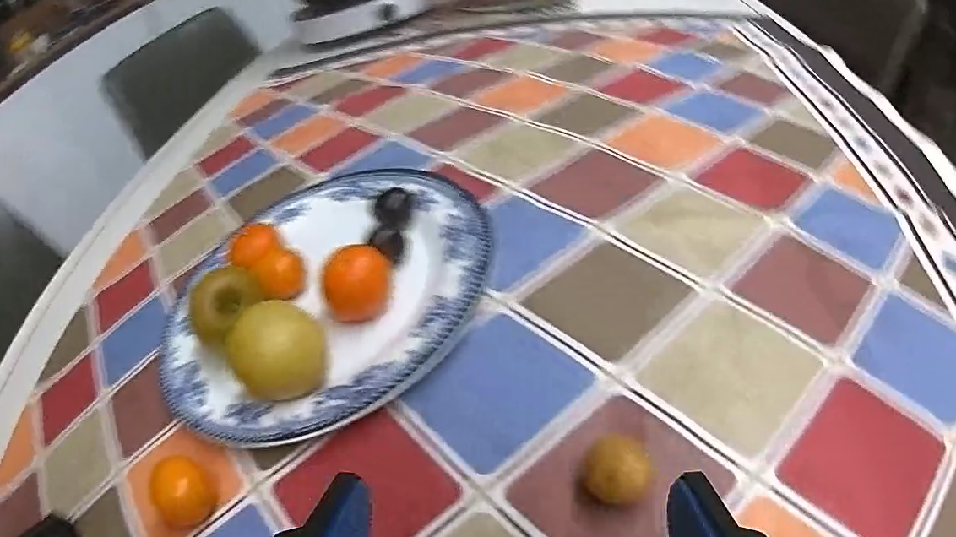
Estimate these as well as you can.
<question>how wide is the tan round fruit at pixel <617, 471>, more than 1 cm?
A: No B: Yes</question>
<answer>B: Yes</answer>
<question>Which is the closer of the two, the tan round fruit at pixel <617, 471> or the blue-and-white plate at pixel <377, 356>?
A: the tan round fruit B: the blue-and-white plate</question>
<answer>A: the tan round fruit</answer>
